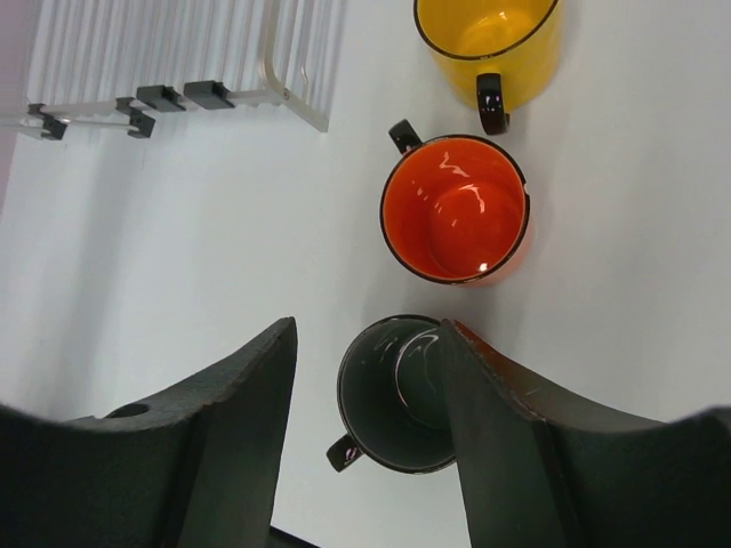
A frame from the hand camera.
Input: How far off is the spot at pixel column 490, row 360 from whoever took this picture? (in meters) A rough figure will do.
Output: 0.10 meters
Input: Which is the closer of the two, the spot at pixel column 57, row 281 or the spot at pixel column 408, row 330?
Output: The spot at pixel column 408, row 330
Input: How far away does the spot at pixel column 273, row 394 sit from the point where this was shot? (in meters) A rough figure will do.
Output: 0.11 meters
